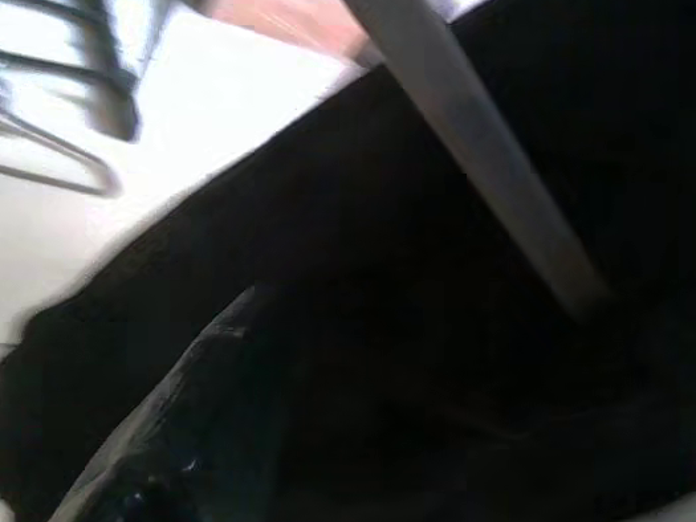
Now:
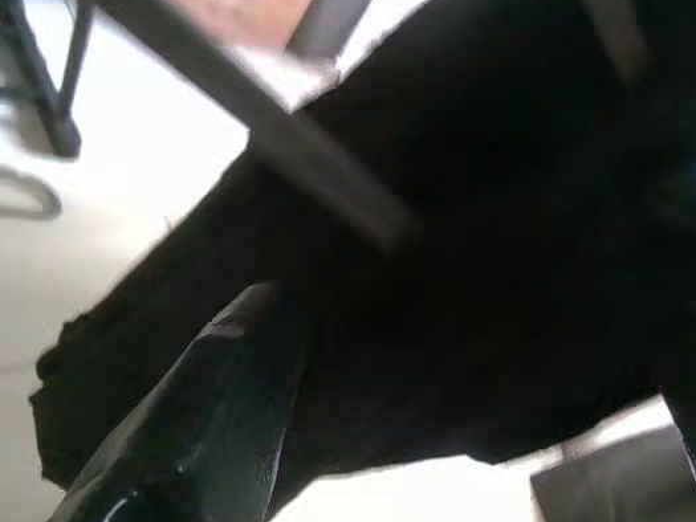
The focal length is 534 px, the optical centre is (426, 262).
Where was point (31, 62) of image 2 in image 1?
[111, 47]
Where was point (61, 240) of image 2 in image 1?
[112, 218]
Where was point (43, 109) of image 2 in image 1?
[115, 91]
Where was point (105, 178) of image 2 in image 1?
[161, 163]
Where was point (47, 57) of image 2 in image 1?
[124, 42]
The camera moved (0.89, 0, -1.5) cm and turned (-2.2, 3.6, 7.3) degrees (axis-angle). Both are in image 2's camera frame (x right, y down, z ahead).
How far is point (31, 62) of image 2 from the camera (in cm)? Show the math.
Same point in image 1: (111, 47)
Lens distortion: small
Without the rotation = (111, 47) rotated by (2.2, -3.6, -7.3) degrees = (31, 60)
Parallax in y = 60 − 62 = -2 px, too small to triangulate
Depth ≈ 86.9 cm
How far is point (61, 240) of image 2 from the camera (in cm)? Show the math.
Same point in image 1: (112, 218)
Lens distortion: small
Without the rotation = (112, 218) rotated by (2.2, -3.6, -7.3) degrees = (60, 239)
Parallax in x = 60 − 61 = -1 px, too small to triangulate
Depth ≈ 82.5 cm
